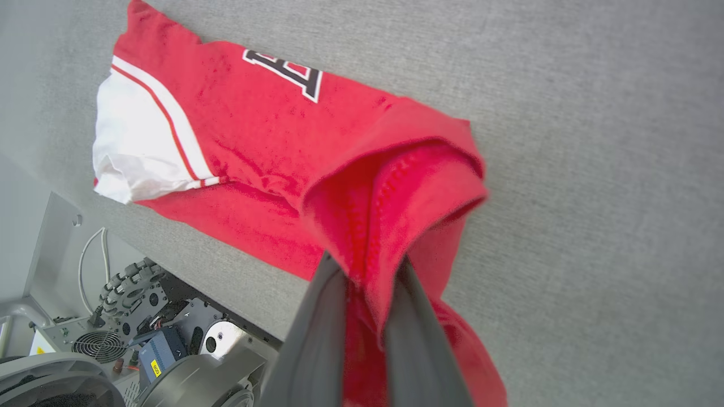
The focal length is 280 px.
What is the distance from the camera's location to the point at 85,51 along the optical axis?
0.303 m

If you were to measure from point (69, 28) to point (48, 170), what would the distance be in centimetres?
18.0

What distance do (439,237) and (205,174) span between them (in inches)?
7.07

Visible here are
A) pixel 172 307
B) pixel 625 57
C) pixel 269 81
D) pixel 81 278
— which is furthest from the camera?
pixel 81 278

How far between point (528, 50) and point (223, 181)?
0.225m

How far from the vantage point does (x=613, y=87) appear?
150 millimetres

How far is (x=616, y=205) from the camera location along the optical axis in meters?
0.147

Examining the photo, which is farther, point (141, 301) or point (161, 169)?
point (141, 301)

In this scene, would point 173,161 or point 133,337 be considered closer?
point 173,161

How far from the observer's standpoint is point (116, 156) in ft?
0.768

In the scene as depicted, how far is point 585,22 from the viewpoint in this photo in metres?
0.155

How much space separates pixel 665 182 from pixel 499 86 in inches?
4.03

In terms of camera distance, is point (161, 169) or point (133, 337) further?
point (133, 337)

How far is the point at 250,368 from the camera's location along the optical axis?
0.424 metres

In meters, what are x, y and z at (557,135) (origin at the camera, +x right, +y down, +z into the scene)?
(0.113, -0.036, 0.156)

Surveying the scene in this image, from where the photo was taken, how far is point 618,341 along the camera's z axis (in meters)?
0.146

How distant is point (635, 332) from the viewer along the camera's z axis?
14.3cm

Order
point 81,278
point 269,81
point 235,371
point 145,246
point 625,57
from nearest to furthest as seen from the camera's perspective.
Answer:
point 625,57 → point 269,81 → point 145,246 → point 235,371 → point 81,278

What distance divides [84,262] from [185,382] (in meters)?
0.723

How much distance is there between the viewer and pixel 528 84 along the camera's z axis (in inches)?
6.37

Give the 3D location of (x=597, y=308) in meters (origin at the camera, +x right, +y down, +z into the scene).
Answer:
(0.132, 0.061, 0.149)

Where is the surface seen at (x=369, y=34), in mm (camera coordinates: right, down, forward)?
(6, -114, 191)

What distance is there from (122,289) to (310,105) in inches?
22.00
